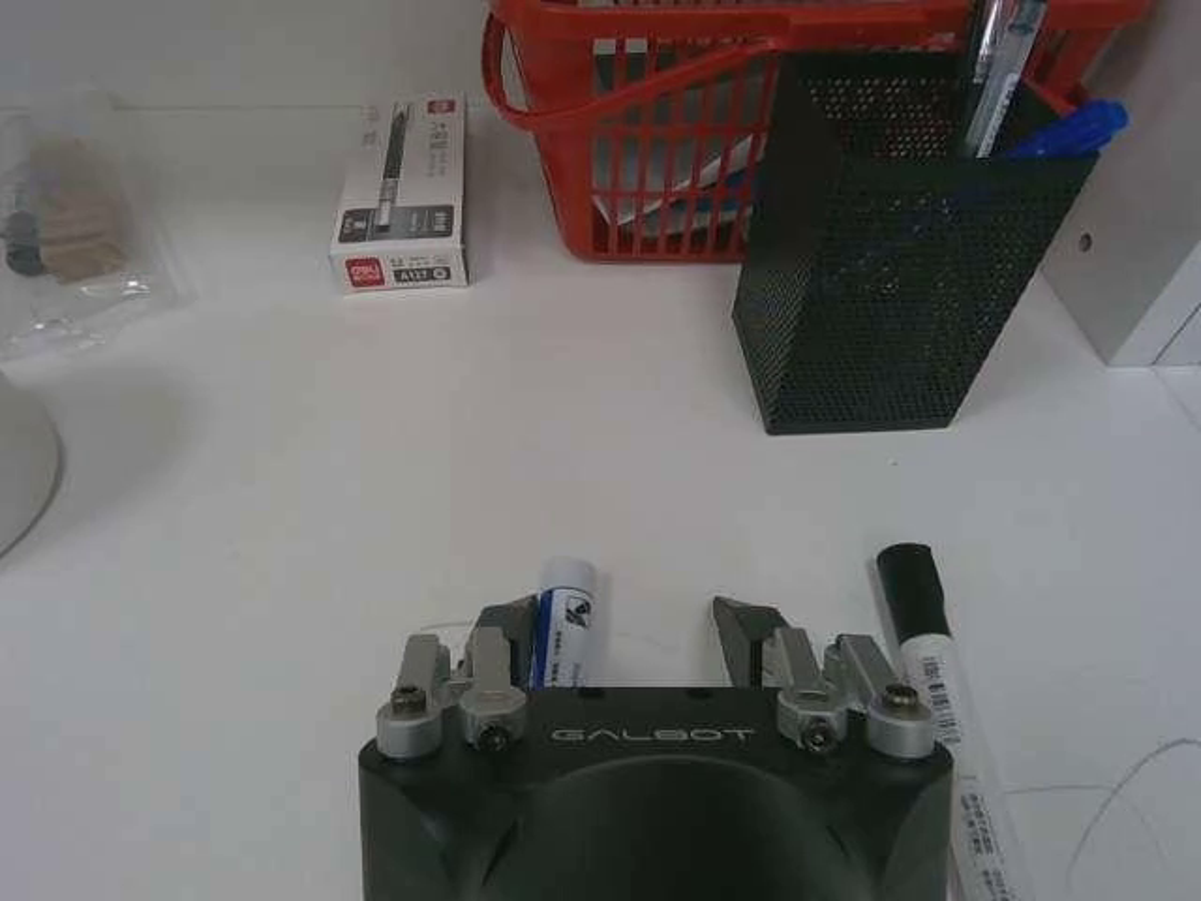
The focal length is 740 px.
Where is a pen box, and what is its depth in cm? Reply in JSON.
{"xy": [894, 254], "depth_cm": 21.5}
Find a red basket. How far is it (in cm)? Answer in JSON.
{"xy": [648, 94], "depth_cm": 25.4}
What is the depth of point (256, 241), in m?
0.353
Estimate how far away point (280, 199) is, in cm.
37.6
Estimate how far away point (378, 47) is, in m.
0.417
